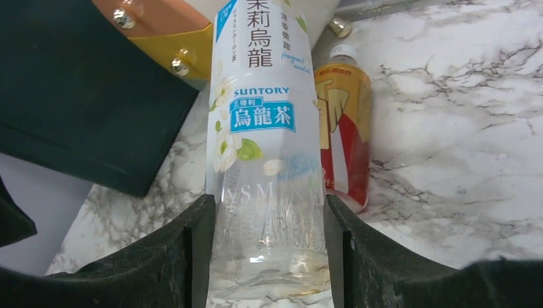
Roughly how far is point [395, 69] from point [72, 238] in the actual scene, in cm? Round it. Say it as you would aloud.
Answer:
Seventy-one centimetres
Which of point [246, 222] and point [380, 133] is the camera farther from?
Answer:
Point [380, 133]
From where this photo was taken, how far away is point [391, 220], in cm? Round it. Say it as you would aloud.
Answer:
Twenty-nine centimetres
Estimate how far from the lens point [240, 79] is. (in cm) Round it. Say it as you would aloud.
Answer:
Seventeen centimetres
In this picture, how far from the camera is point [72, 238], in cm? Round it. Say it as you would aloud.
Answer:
Seventy-one centimetres
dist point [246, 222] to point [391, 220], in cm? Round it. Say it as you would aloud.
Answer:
Twenty centimetres
